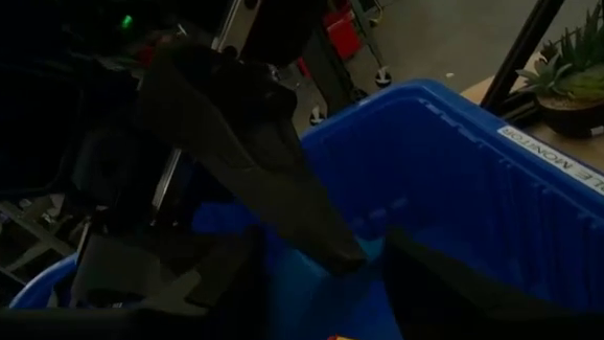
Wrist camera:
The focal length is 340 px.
(1) I'd like the distance from the camera to the white strip label.
Solution: 16.9 cm
(2) lateral offset of the white strip label from the gripper fingers?
Solution: 14.0 cm right
